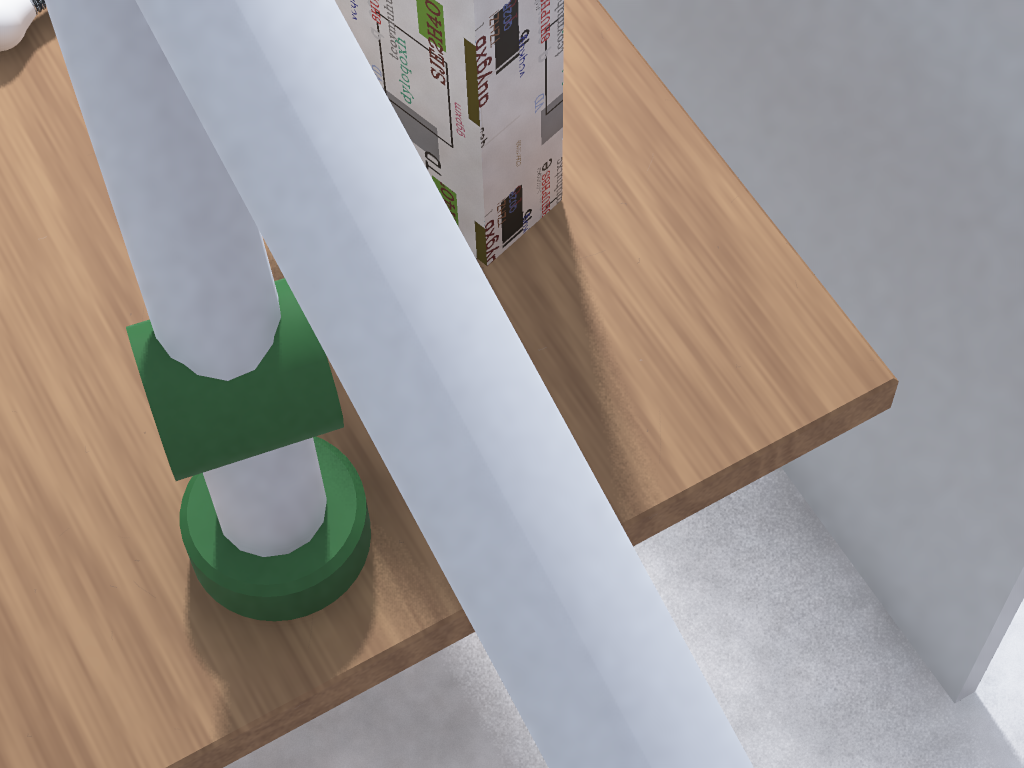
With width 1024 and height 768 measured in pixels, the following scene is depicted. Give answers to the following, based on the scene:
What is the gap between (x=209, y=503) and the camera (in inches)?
34.19

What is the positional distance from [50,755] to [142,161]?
0.31 meters

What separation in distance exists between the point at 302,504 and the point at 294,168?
336 mm

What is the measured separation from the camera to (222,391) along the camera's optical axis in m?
0.73

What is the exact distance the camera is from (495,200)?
931 mm

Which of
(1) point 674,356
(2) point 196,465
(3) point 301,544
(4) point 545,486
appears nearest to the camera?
(4) point 545,486

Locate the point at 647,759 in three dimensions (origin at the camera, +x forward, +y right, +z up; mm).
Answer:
(498, 35, -97)

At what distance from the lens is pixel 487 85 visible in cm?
85.4

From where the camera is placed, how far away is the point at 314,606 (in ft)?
2.85

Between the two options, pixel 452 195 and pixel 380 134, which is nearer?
pixel 380 134

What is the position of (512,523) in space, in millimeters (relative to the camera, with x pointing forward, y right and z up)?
(503, 0, -36)

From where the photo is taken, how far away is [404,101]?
0.91 m

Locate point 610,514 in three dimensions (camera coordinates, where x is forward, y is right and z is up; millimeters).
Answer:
(520, 26, -35)

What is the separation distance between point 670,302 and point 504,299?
8.2cm

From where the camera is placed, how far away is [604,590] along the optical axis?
504 mm

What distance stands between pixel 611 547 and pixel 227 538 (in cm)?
38.1

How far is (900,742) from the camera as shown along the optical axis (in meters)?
1.51

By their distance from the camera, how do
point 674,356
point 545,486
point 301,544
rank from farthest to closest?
point 674,356 > point 301,544 > point 545,486

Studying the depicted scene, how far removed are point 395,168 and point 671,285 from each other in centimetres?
46.0

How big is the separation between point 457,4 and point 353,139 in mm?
313

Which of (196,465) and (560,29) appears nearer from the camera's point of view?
(196,465)

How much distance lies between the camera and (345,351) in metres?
0.52
